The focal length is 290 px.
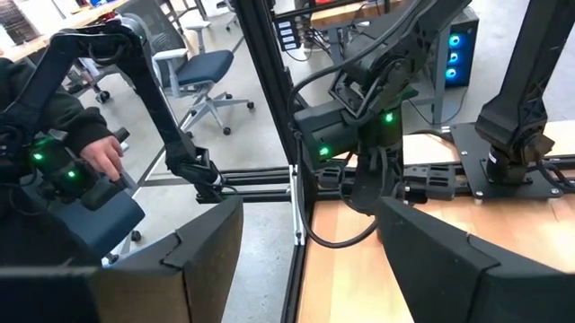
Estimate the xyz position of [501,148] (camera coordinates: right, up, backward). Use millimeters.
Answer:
(345, 18, -462)

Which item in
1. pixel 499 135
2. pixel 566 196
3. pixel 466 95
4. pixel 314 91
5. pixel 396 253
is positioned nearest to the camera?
pixel 396 253

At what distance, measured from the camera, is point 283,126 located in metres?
0.505

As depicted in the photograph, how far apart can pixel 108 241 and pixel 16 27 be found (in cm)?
308.6

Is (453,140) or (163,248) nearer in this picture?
(163,248)

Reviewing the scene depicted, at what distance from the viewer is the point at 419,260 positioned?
8.0 centimetres

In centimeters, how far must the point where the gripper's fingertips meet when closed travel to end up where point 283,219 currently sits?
161.2

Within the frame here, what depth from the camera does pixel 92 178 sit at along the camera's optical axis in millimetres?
507

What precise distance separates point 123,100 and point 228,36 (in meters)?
1.859

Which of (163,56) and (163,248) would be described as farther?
(163,56)

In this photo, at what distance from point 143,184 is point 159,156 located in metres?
0.342

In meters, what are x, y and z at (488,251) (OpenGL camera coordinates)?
(0.046, -0.021, -0.065)

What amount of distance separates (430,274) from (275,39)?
1.335 feet

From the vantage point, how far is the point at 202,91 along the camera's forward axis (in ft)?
8.014

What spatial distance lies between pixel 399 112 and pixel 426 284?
30.0 cm

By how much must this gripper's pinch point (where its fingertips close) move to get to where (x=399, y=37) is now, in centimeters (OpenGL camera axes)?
(10.6, 14.4, -18.8)

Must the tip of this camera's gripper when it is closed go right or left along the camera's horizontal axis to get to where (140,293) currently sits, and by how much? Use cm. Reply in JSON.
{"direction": "left", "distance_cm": 3.3}

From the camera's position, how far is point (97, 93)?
12.522 feet

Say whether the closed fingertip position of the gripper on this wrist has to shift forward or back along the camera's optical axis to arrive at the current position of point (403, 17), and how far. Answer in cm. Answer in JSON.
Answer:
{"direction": "forward", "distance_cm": 18.1}

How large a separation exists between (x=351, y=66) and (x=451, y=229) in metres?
0.275

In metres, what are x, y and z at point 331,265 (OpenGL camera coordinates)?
(0.080, -0.184, -0.506)

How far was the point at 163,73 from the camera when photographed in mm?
2367

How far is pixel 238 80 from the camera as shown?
10.974 ft

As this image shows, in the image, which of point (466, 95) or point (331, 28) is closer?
point (331, 28)

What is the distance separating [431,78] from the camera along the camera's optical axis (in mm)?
1851

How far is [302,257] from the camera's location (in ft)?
1.743

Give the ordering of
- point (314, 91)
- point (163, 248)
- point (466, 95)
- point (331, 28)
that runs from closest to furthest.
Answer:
point (163, 248) → point (331, 28) → point (466, 95) → point (314, 91)
